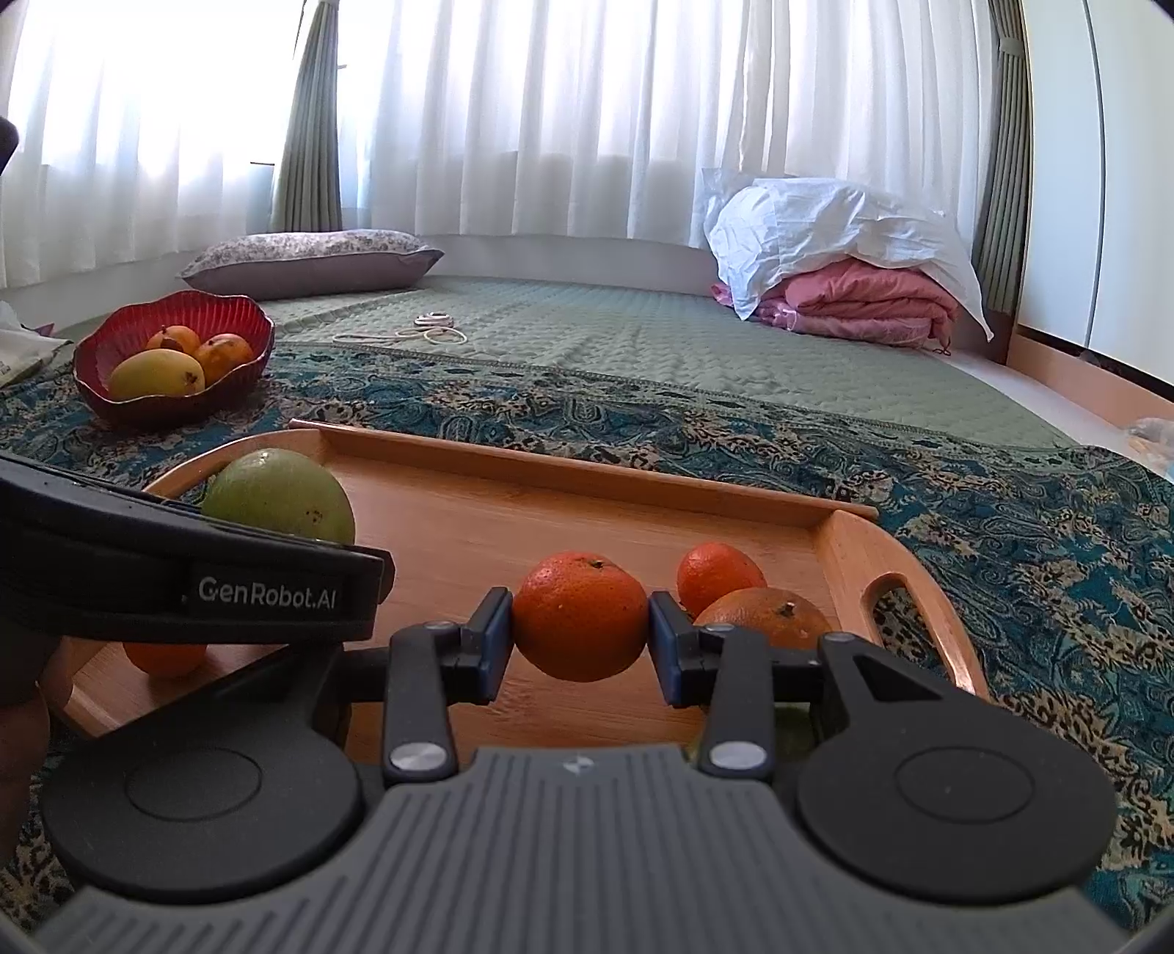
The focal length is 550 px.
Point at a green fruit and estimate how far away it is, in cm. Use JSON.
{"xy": [271, 488], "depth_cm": 15.1}
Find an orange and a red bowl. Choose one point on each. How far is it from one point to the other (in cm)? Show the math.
Orange: at (580, 614), depth ≈ 12.5 cm
Red bowl: at (128, 329), depth ≈ 41.4 cm
Gap in the image plane ≈ 50.9 cm
Depth gap = 41.4 - 12.5 = 28.9 cm
Distance = √(gap in the image plane² + depth gap²) = √(50.9² + 28.9²) = 58.5 cm
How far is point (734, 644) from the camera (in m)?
0.092
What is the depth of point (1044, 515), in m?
0.356
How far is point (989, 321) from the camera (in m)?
1.282
